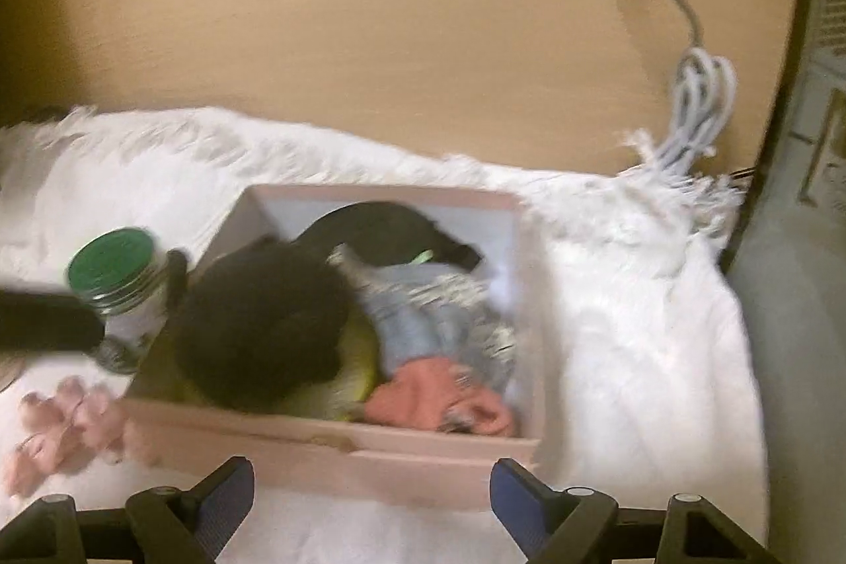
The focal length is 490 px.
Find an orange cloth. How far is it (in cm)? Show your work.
Position in the image: (424, 406)
Endpoints: (375, 389), (502, 399)
Span in pixels = √((502 − 375)² + (399 − 389)²) = 127 px
Actual span ≈ 5.9 cm
Distance = focal length × actual span / span in pixels = 490 × 5.9 / 127 = 22.8 cm
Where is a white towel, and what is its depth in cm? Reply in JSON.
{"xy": [642, 340], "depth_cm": 29.1}
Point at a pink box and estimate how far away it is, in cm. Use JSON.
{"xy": [338, 452], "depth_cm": 20.8}
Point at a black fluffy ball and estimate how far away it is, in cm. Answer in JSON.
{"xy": [266, 320], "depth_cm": 20.0}
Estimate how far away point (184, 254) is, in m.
0.26
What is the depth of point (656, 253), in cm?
31.2
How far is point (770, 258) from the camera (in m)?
0.22
